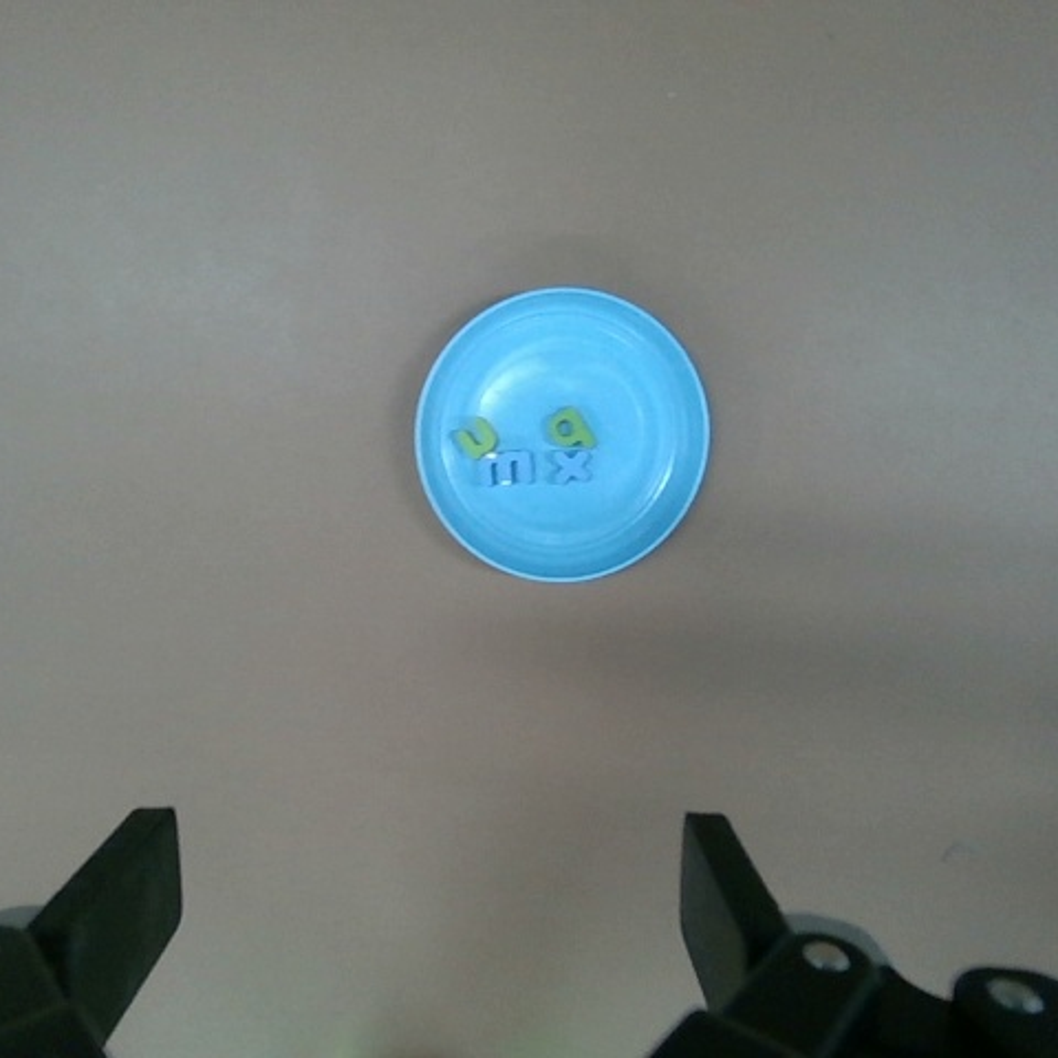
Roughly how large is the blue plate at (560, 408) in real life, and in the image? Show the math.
True size ≈ 20.0 cm
Edges: (458, 540), (667, 331)
Size in pixels = √((667 - 458)² + (540 - 331)²) = 296 px
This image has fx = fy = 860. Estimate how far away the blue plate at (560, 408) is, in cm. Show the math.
Distance = focal length × true size / size in pixels = 860 × 20.0 / 296 = 58.1 cm
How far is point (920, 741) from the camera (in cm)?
64.9
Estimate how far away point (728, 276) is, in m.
0.590
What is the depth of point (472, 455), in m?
0.598
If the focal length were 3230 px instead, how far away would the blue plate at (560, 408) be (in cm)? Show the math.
Distance = focal length × true size / size in pixels = 3230 × 20.0 / 296 = 218.2 cm
